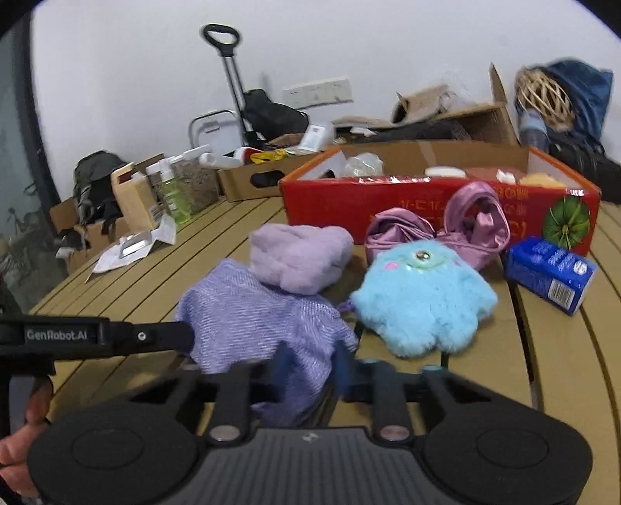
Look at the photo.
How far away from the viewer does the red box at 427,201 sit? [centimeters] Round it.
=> 23 cm from the camera.
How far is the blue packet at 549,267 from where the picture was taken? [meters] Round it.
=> I'd estimate 0.15 m.
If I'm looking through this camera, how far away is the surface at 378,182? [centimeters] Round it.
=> It's 24 cm away.
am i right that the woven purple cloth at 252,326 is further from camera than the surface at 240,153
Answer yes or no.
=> No
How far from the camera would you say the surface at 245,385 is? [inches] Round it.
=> Depth: 3 in.
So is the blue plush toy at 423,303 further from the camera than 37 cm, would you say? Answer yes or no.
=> No
